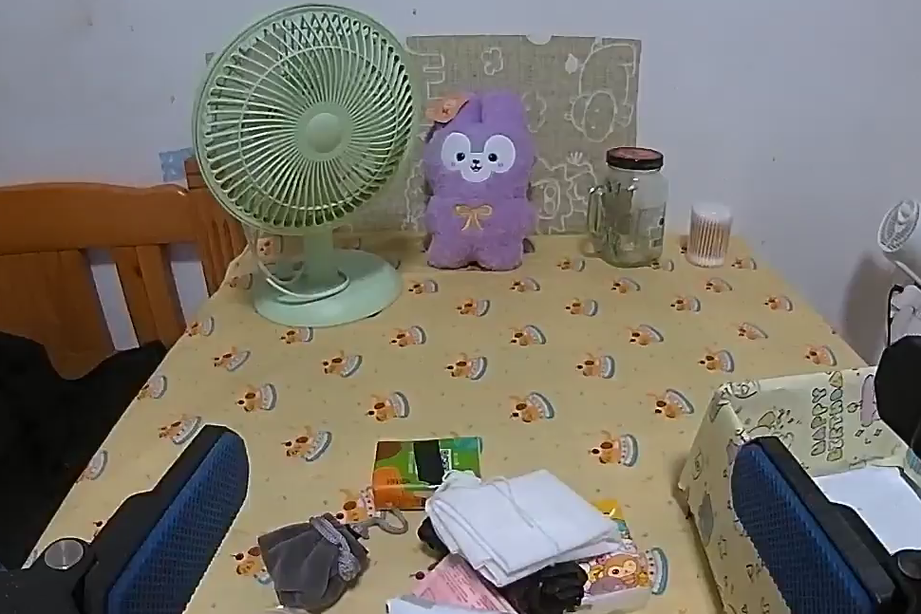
Keeping the grey pouch visible while masking the purple plush, from which side of the image should a card slide in: left or right?
Answer: right
Scanned at equal distance, which of the grey pouch or the purple plush would fill more pixels of a time-of-flight sensor's image?
Answer: the purple plush
Which way would a fan aimed from the purple plush at the green desk fan push the air, left or right as seen by the camera?
Answer: left
If you resized a life-size image of the purple plush to match the actual dimensions of the grey pouch, would you be enlarging it?
Answer: no
